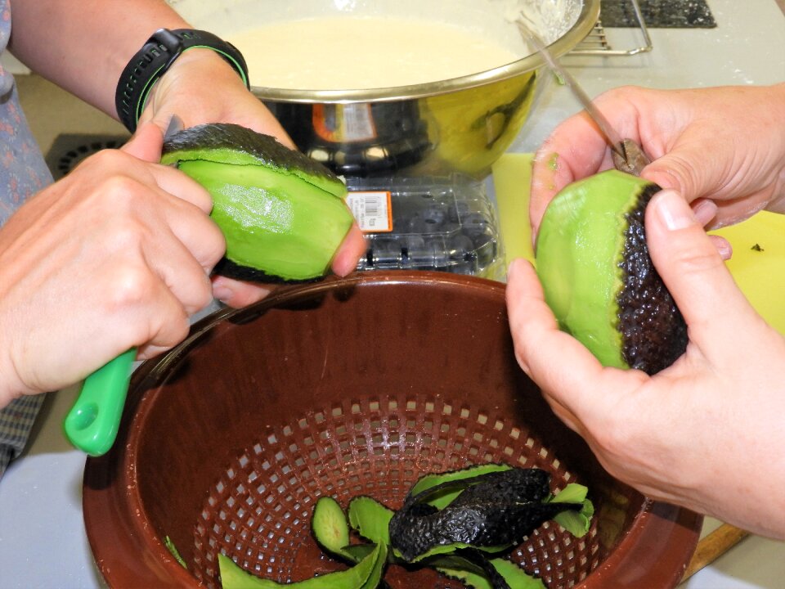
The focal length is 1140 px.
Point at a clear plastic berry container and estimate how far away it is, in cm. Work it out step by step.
Pixel: (428, 224)
Edges: (350, 206), (500, 242)
Apparent span = √((500 - 350)² + (242 - 206)²) = 154 px
Real span ≈ 10.8 cm
Depth = focal length × real span / apparent span = 1140 × 10.8 / 154 = 79.9 cm
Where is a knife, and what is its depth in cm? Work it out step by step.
Pixel: (614, 141)
Edges: (518, 20), (640, 170)
Apparent span = √((640 - 518)² + (170 - 20)²) = 193 px
Real span ≈ 10.9 cm
Depth = focal length × real span / apparent span = 1140 × 10.9 / 193 = 64.4 cm
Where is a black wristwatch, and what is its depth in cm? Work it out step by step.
Pixel: (162, 63)
Edges: (114, 94), (221, 38)
Apparent span = √((221 - 114)² + (94 - 38)²) = 121 px
Real span ≈ 6.9 cm
Depth = focal length × real span / apparent span = 1140 × 6.9 / 121 = 65.0 cm
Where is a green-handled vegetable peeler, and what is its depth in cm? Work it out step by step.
Pixel: (100, 406)
Edges: (81, 449), (132, 348)
Apparent span = √((132 - 81)² + (449 - 348)²) = 113 px
Real span ≈ 4.9 cm
Depth = focal length × real span / apparent span = 1140 × 4.9 / 113 = 49.4 cm
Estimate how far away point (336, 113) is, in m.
0.721
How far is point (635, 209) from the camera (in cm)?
53.1
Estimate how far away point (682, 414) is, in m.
0.505
